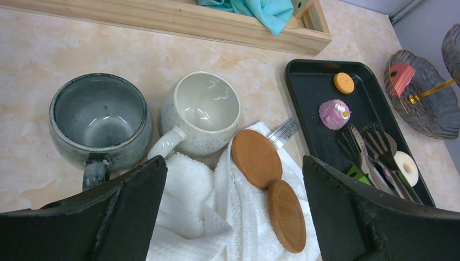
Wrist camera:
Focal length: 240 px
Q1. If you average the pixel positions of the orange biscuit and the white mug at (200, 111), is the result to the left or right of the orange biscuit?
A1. Left

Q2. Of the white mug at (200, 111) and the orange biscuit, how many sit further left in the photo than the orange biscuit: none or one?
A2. One

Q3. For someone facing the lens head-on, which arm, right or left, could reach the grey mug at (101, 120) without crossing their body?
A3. Right

